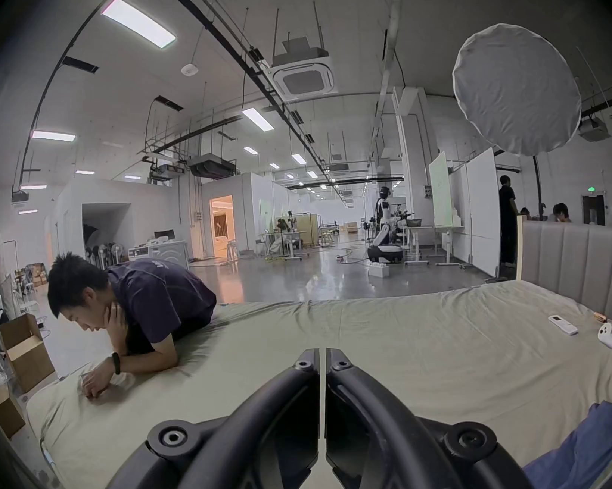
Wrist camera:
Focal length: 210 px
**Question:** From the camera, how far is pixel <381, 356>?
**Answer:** About 50.7 cm from the camera.

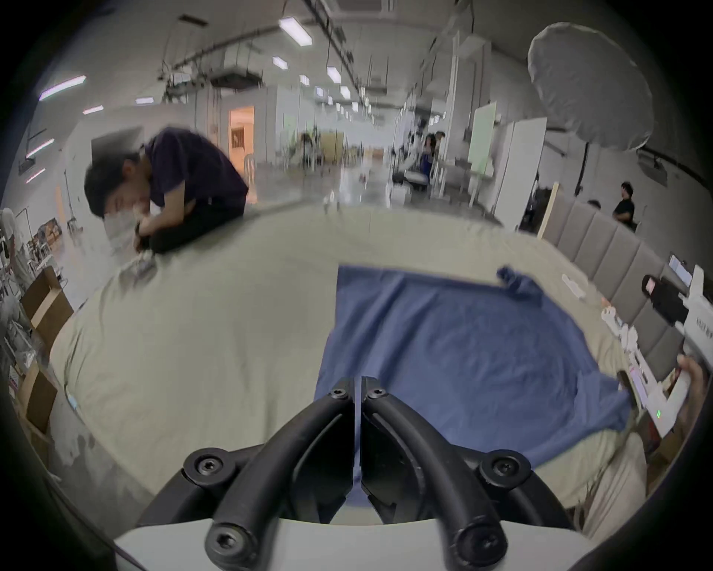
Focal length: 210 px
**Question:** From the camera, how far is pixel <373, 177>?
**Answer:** About 468.5 cm from the camera.

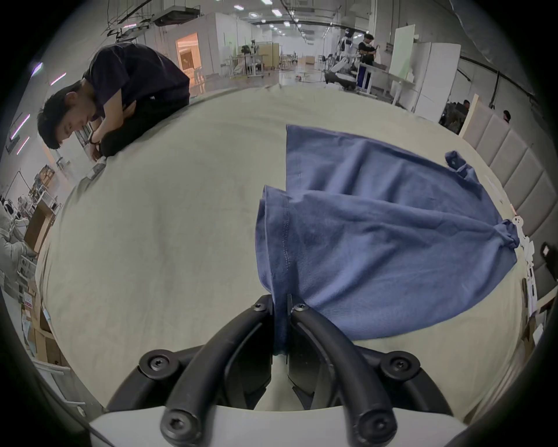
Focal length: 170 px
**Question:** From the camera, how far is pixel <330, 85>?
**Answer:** About 214.9 cm from the camera.

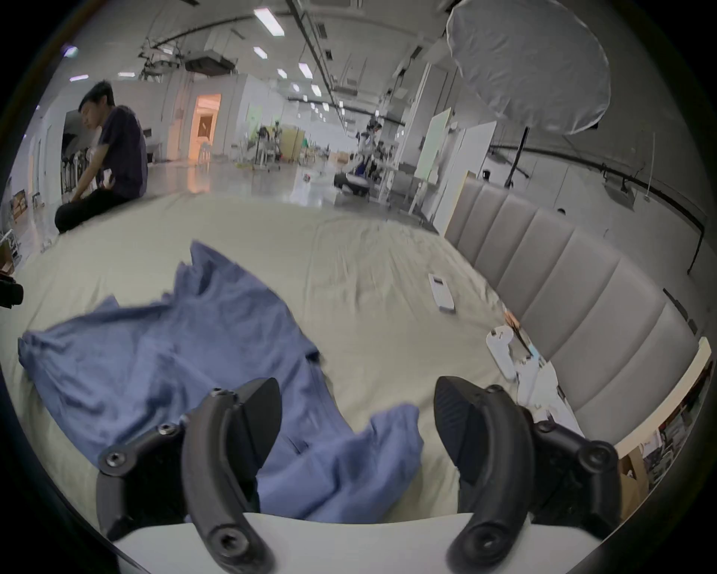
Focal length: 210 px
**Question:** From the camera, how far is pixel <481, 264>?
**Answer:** About 71.6 cm from the camera.

